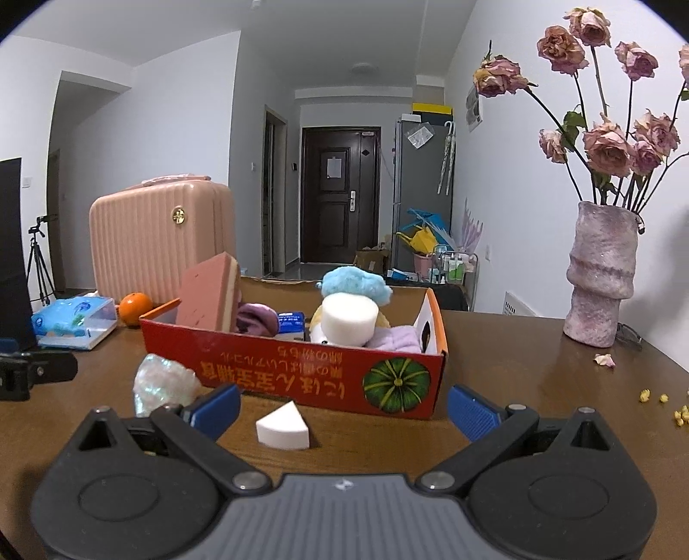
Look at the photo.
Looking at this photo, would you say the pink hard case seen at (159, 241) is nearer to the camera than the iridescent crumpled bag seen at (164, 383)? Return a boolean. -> False
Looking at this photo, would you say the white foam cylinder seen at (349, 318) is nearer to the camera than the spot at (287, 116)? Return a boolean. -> True
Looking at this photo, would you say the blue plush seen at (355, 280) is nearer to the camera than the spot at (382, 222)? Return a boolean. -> True
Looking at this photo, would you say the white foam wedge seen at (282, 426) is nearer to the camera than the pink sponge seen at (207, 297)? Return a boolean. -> True
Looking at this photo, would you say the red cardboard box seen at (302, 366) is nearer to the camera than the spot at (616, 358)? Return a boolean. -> True
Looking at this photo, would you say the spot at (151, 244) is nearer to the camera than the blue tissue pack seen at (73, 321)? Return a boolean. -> False
